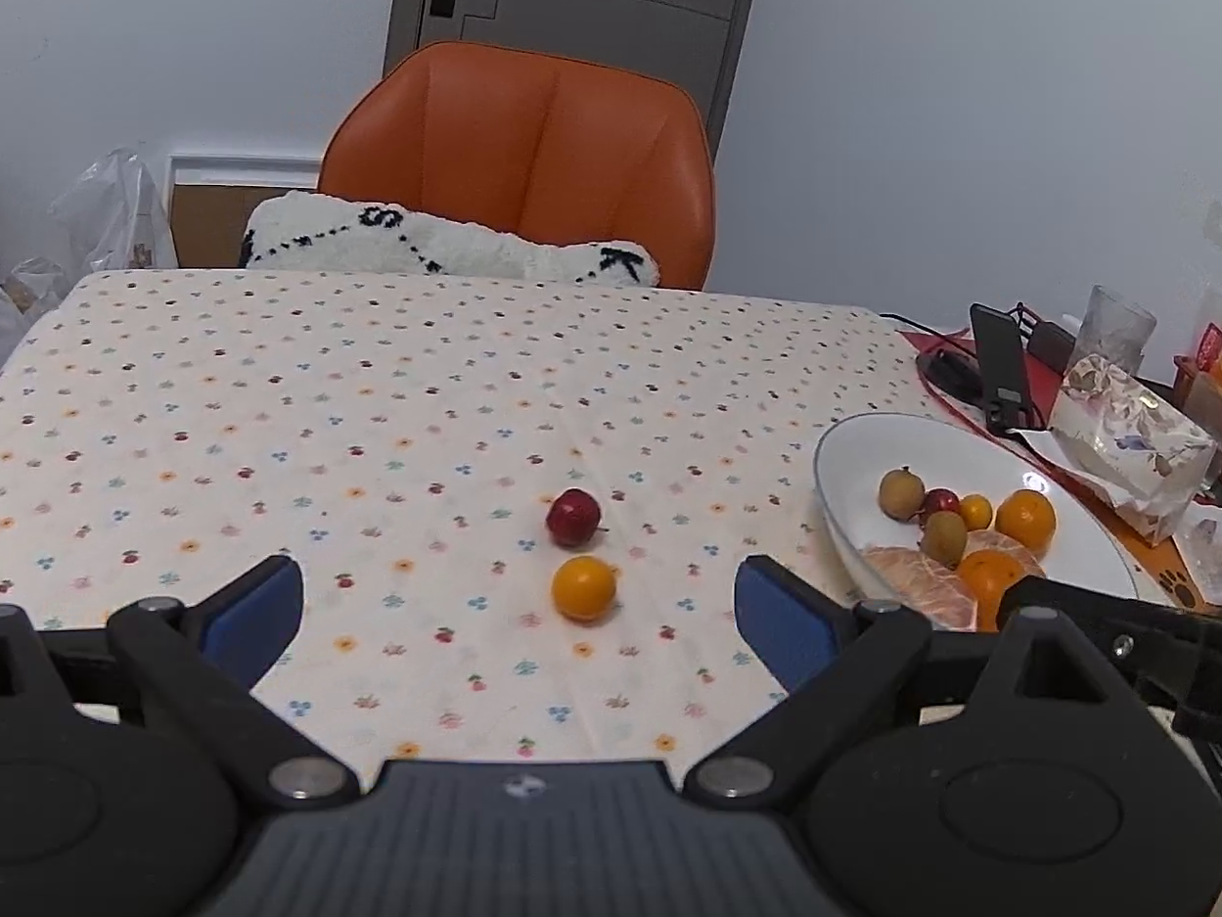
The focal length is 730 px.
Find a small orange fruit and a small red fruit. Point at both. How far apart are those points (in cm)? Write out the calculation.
Small orange fruit: at (586, 583), depth ≈ 27.0 cm
Small red fruit: at (575, 513), depth ≈ 30.6 cm
Gap in the image plane ≈ 2.2 cm
Depth gap = 30.6 - 27.0 = 3.6 cm
Total distance = sqrt(gap in the image plane^2 + depth gap^2) = sqrt(2.2^2 + 3.6^2) = 4.2 cm
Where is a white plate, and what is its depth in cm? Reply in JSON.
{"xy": [858, 450], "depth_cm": 37.1}
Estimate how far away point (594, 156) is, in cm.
84.3
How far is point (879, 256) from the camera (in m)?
1.276
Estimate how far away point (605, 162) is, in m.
0.839
